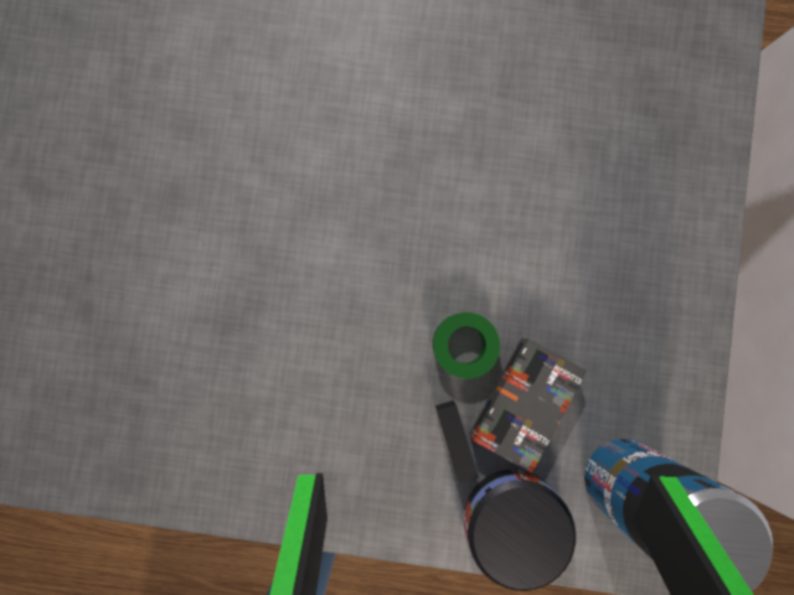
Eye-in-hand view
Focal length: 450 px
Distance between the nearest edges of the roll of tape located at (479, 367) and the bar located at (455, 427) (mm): 22
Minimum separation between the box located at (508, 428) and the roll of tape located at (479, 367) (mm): 13
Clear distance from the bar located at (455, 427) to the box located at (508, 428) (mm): 4
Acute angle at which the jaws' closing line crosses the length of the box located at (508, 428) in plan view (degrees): 61
